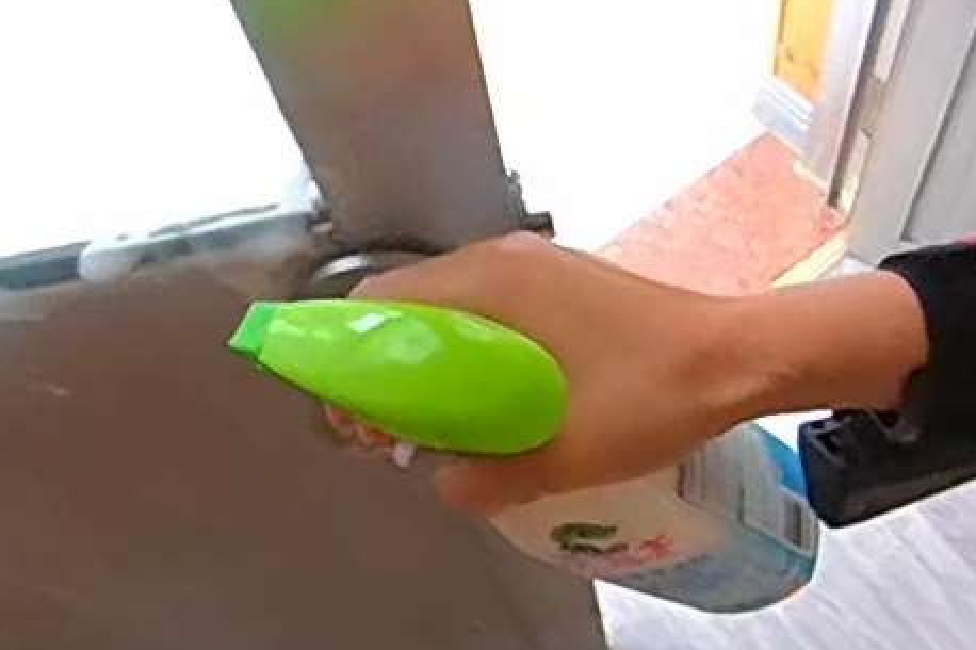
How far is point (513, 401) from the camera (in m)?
0.354
